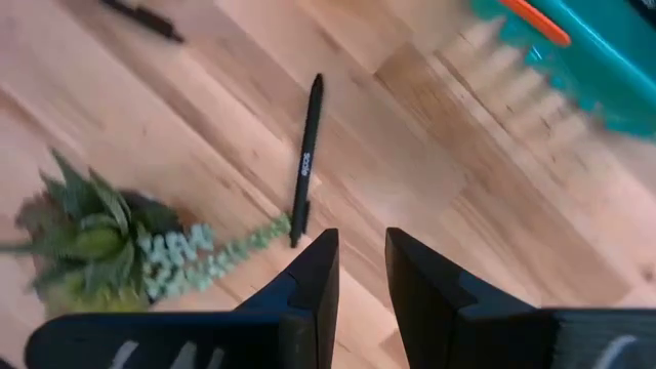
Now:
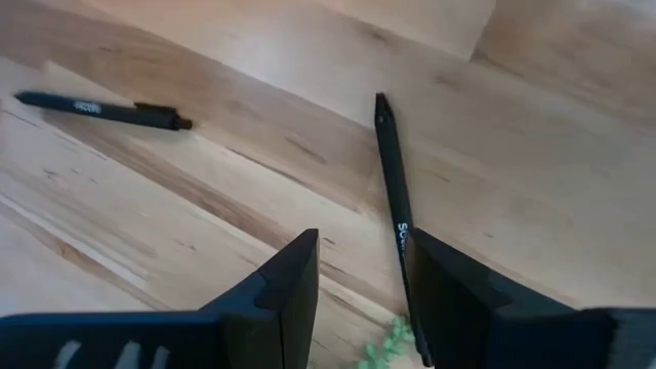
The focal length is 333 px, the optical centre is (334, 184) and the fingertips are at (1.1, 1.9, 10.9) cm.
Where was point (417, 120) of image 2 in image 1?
[335, 99]
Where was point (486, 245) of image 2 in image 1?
[350, 183]
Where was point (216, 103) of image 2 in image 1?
[208, 34]
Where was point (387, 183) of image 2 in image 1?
[306, 130]
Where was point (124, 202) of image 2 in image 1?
[94, 79]
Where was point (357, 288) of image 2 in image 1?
[263, 190]
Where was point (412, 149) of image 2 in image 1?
[327, 114]
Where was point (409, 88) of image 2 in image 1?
[335, 77]
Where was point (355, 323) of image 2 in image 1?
[253, 214]
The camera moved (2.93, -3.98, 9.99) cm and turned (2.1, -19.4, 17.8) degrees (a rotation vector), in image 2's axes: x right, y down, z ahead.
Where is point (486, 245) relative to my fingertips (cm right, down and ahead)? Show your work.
In image 1: (350, 183)
Lens distortion: small
With the camera's turn undone = (350, 183) rotated by (-2.1, 19.4, -17.8) degrees = (468, 172)
Disparity in y = 172 - 245 = -73 px
Pixels from centre = 172 - 184 = -12 px
Depth = (focal length × move down - pixels from centre × move ahead) / disparity = (333 × (-3.98) - (-12) × 9.99) / (-73) = (-1325.34 - (-119.88)) / (-73) = -1205.46 / (-73) = 16.5 cm
Right of the camera = (x - centre x) × depth / focal length = (486 - 334) × 16.5 / 333 = 7.5 cm
Down from the camera = (y - centre y) × depth / focal length = (245 - 184) × 16.5 / 333 = 3.0 cm
From the fingertips = (right, down, depth) - fingertips = (7.5, 3.0, 16.5) - (1.1, 1.9, 10.9) = (6.4, 1.1, 5.6) cm
Between the fingers? no
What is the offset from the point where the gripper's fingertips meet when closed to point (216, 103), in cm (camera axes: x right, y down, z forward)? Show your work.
In image 1: (208, 34)
Lens distortion: small
With the camera's turn undone = (208, 34) rotated by (-2.1, 19.4, -17.8) degrees = (292, 85)
Disparity in x = 292 - 216 = 76 px
Pixels from centre = 292 - 334 = -42 px
Depth = (focal length × move right - pixels from centre × move ahead) / disparity = (333 × 2.93 - (-42) × 9.99) / 76 = (975.69 - (-419.58)) / 76 = 1395.27 / 76 = 18.4 cm
Right of the camera = (x - centre x) × depth / focal length = (216 - 334) × 18.4 / 333 = -6.5 cm
Down from the camera = (y - centre y) × depth / focal length = (103 - 184) × 18.4 / 333 = -4.5 cm
From the fingertips = (right, down, depth) - fingertips = (-6.5, -4.5, 18.4) - (1.1, 1.9, 10.9) = (-7.6, -6.4, 7.5) cm
Between the fingers? no
